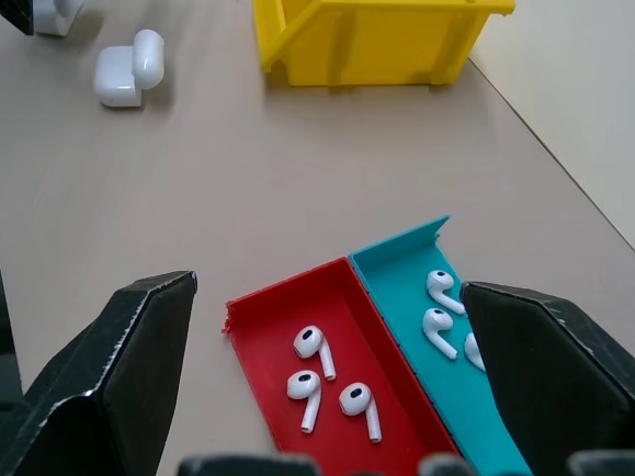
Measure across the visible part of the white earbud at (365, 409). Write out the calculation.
True size: about 2.4 cm
Edges: (345, 388), (379, 424)
Size in pixels = sqrt((379 - 345)^2 + (424 - 388)^2) = 50 px
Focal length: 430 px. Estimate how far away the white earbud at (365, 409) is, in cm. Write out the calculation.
Depth = focal length * true size / size in pixels = 430 * 2.4 / 50 = 20.6 cm
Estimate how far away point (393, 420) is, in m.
0.22
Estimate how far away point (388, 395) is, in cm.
22.3
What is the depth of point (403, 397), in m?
0.22
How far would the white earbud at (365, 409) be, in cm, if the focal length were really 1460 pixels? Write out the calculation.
Depth = focal length * true size / size in pixels = 1460 * 2.4 / 50 = 70.1 cm
